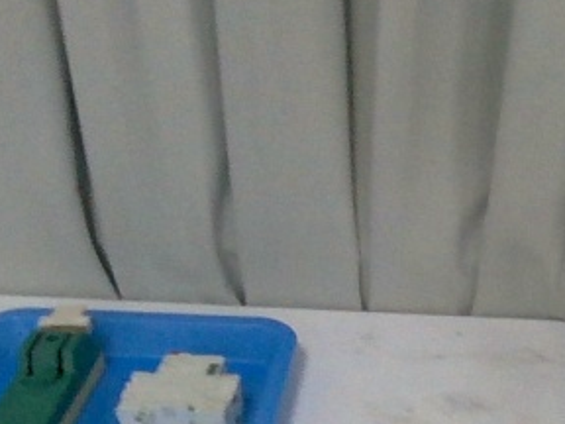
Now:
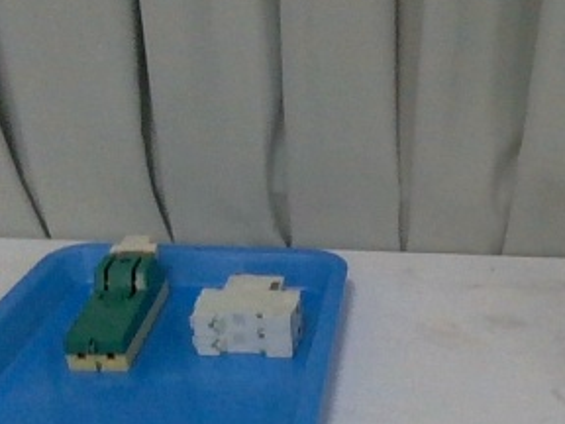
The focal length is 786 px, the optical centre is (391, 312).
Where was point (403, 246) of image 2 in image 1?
[364, 305]
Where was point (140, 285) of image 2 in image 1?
[67, 367]
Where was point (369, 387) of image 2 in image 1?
out of view
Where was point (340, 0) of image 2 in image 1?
[284, 54]
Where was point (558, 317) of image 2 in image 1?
[524, 397]
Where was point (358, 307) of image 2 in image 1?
[308, 383]
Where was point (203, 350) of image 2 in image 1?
out of view
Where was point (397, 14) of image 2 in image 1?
[348, 66]
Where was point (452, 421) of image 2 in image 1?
out of view
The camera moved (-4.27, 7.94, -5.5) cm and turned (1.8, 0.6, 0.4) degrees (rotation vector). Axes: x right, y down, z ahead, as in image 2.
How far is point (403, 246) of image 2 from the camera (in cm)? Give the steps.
Same point in image 1: (364, 305)
Lens distortion: small
With the camera's turn undone = (364, 305) rotated by (-1.8, -0.6, -0.4) degrees = (356, 330)
Disparity in y = 330 - 246 = 84 px
Pixels from centre = 330 - 312 = 18 px
Depth = (focal length * move down - pixels from centre * move ahead) / disparity = (786 * 7.94 - 18 * (-5.5)) / 84 = (6240.84 - (-99)) / 84 = 6339.84 / 84 = 75.5 cm
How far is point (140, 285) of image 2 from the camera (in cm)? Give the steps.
Same point in image 1: (67, 367)
Lens distortion: small
With the camera's turn undone = (67, 367) rotated by (-1.8, -0.6, -0.4) degrees = (57, 394)
Disparity in y = 394 - 285 = 109 px
Pixels from centre = 394 - 312 = 82 px
Depth = (focal length * move down - pixels from centre * move ahead) / disparity = (786 * 7.94 - 82 * (-5.5)) / 109 = (6240.84 - (-451)) / 109 = 6691.84 / 109 = 61.4 cm
